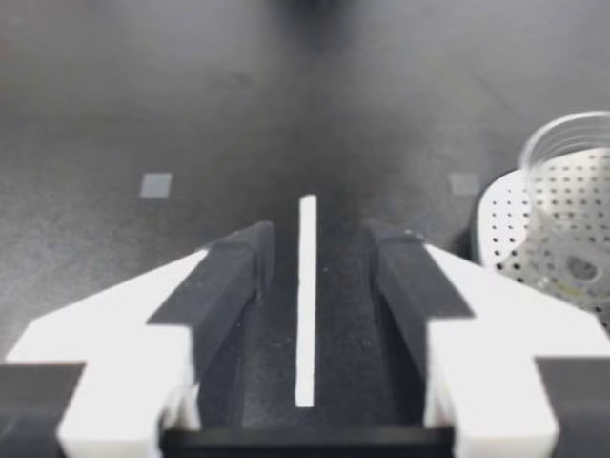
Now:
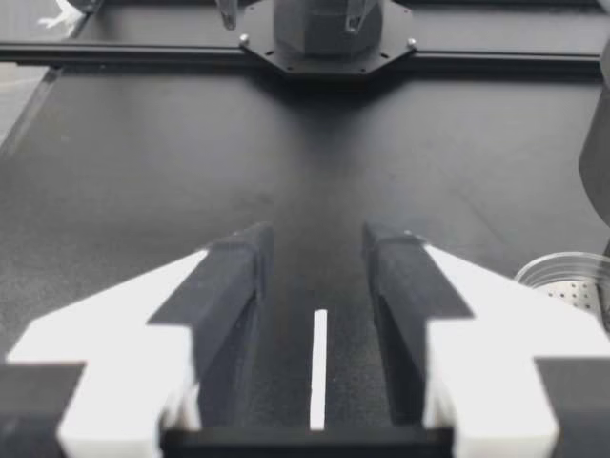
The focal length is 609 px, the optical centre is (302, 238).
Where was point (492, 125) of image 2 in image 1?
out of view
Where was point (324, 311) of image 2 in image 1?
[313, 199]
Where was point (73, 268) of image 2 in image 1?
[34, 163]
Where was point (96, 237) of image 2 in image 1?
[58, 128]
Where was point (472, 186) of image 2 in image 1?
[478, 56]
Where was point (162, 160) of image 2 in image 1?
[129, 41]
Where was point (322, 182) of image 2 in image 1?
[309, 58]
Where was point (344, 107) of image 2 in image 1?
out of view
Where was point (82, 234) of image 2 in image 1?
[42, 125]
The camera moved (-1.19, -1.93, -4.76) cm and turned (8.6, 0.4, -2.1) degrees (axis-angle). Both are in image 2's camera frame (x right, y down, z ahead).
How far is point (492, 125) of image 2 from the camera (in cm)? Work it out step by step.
Same point in image 1: out of view, so can't triangulate
Depth by eye: about 62.5 cm
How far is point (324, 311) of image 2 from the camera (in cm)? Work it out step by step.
Same point in image 1: (313, 199)
Lens distortion: small
With the camera's turn undone = (313, 199) rotated by (-8.6, -0.4, 2.1) degrees = (308, 291)
Shift in y = 291 - 311 = -20 px
Pixels from centre = 291 - 238 = 53 px
Depth = (focal length * move down - pixels from centre * move ahead) / shift = (609 * (-1.93) - 53 * (-4.76)) / (-20) = (-1175.37 - (-252.28)) / (-20) = -923.09 / (-20) = 46.2 cm
